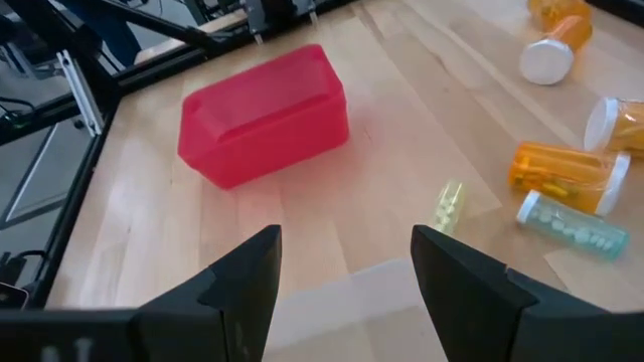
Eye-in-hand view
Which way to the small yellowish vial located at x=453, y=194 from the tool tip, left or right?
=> right
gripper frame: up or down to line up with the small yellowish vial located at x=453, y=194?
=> down
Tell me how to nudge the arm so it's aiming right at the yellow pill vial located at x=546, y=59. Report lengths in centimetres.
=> right 21.6 cm, up 5.7 cm
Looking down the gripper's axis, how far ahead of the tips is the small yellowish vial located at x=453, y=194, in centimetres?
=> 16.7 cm
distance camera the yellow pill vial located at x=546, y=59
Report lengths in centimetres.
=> 32.3 cm
